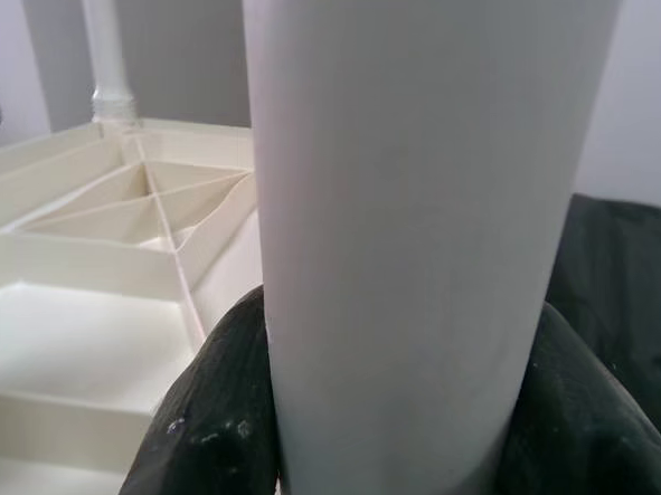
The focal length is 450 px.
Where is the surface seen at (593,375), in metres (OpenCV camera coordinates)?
(0.034, 0.017, 0.058)

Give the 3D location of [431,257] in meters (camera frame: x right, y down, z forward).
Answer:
(0.011, 0.001, 0.051)

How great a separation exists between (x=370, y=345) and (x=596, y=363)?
0.032 m

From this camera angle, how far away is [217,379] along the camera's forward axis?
0.061 metres

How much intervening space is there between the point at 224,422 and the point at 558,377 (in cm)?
4.3

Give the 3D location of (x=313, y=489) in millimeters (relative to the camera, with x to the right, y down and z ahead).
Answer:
(-2, 35, 65)

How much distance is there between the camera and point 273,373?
0.063 meters

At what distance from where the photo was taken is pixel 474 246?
51 millimetres

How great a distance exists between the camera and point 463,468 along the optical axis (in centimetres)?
6.0

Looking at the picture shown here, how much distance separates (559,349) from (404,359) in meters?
0.024

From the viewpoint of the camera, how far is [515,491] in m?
0.062

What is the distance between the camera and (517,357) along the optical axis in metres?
0.057

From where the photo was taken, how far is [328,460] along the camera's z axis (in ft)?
0.201

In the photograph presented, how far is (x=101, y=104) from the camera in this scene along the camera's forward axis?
51.3cm

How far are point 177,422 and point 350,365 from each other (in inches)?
0.92

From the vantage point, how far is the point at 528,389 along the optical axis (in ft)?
0.197

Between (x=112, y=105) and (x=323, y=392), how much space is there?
548mm

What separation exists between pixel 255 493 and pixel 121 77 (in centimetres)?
55.1
